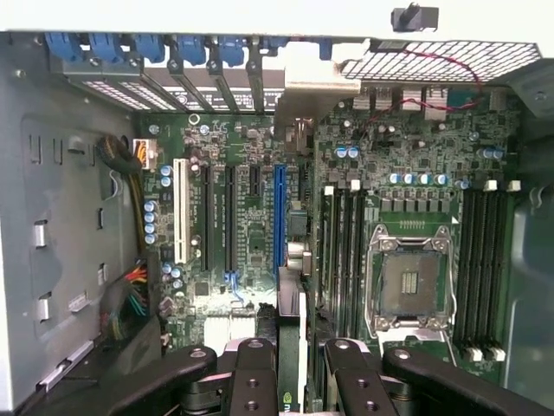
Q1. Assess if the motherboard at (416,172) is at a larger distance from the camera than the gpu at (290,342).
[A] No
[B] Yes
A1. [B]

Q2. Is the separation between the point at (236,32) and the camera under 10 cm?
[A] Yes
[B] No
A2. [B]

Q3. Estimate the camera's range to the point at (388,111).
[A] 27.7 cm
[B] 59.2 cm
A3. [A]

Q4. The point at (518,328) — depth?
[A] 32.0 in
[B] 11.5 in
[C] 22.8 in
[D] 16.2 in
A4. [B]

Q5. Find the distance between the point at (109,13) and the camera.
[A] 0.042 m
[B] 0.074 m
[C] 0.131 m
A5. [C]

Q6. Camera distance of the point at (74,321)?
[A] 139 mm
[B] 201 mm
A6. [B]

